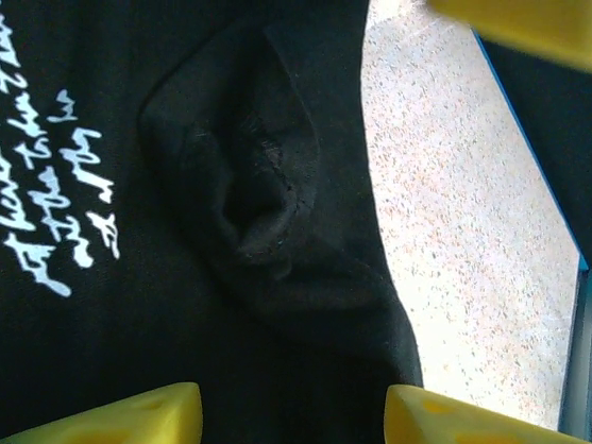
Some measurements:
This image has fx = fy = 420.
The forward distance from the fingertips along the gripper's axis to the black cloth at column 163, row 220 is 4 centimeters.
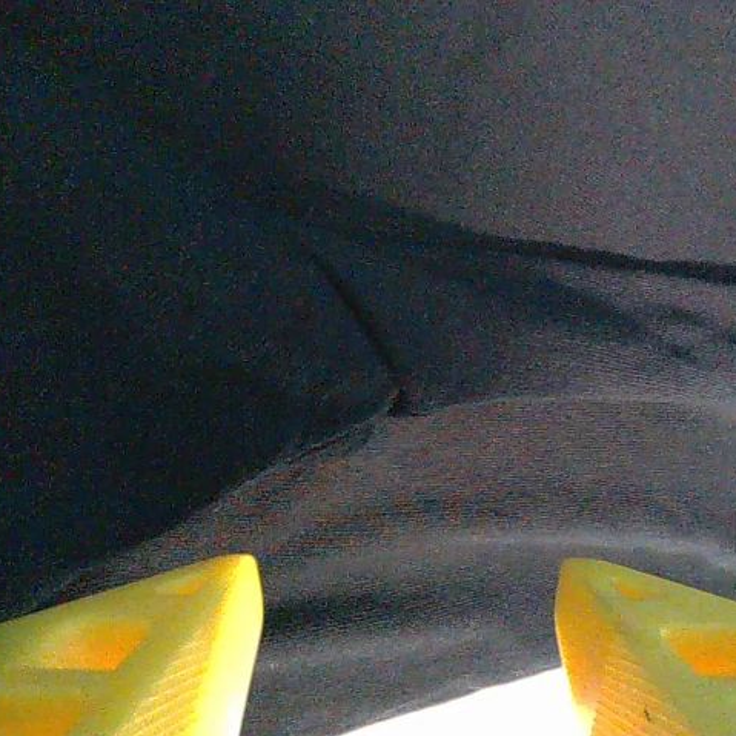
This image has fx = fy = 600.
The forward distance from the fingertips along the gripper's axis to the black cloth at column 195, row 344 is 3 centimeters.
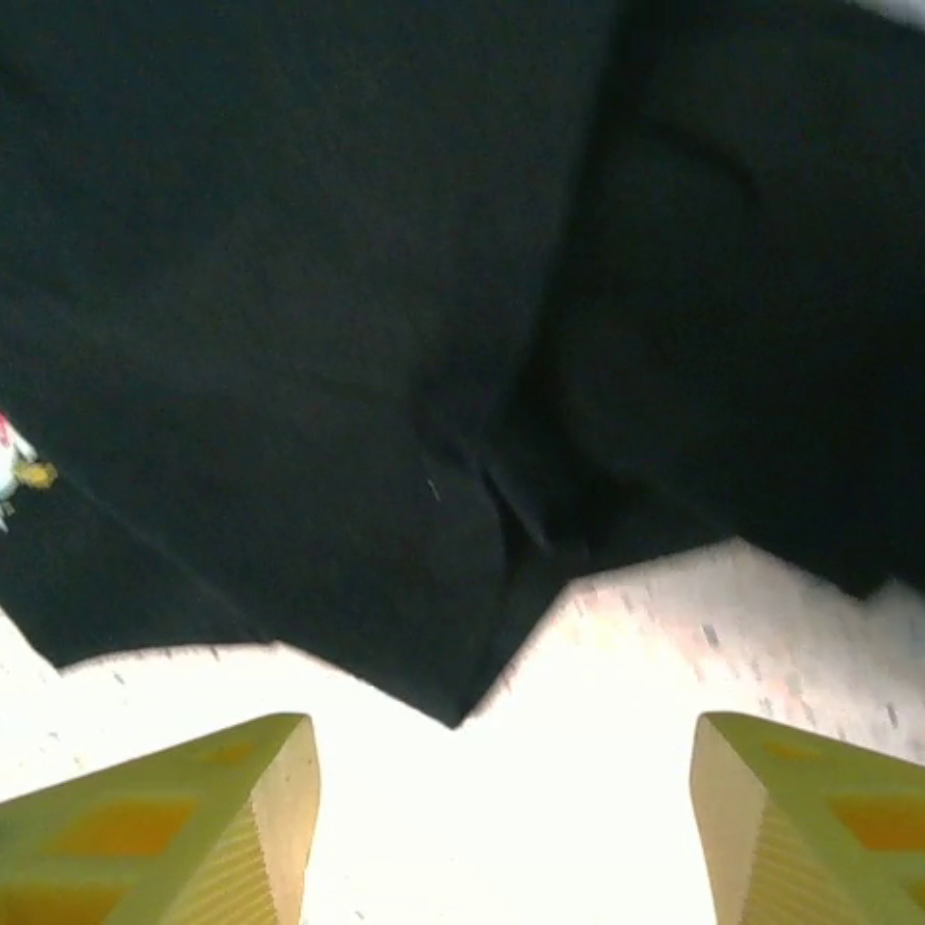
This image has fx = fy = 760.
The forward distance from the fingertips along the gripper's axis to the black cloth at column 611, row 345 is 8 centimeters.
